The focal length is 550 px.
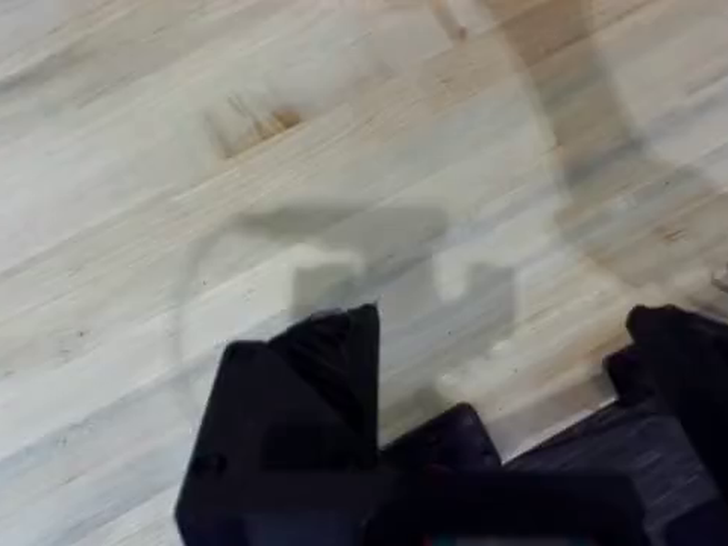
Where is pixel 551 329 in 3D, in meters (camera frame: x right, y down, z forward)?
(0.173, 0.053, 0.506)

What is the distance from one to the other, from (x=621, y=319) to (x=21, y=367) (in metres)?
0.531

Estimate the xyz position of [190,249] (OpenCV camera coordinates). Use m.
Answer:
(-0.149, -0.020, 0.479)

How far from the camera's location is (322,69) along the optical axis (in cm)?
48.0

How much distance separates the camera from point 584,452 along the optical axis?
505mm

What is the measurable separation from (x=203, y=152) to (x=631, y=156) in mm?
384

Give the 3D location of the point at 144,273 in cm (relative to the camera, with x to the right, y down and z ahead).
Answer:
(-18.6, 0.1, 47.7)

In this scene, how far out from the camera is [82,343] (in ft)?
1.559

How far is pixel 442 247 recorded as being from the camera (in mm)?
495

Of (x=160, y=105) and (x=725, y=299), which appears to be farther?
(x=725, y=299)

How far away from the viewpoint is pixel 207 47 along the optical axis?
47.3 cm

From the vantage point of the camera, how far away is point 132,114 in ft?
1.544

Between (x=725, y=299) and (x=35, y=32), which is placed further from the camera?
(x=725, y=299)

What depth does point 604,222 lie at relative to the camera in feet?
1.657

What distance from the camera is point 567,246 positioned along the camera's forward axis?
0.504 metres

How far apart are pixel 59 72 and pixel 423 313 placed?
1.204ft

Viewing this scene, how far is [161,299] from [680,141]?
49.0 cm

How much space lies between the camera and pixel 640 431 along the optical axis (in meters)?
0.501

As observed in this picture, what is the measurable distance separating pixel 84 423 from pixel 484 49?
18.77 inches

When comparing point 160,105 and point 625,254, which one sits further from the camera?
point 625,254

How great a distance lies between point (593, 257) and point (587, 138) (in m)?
0.108
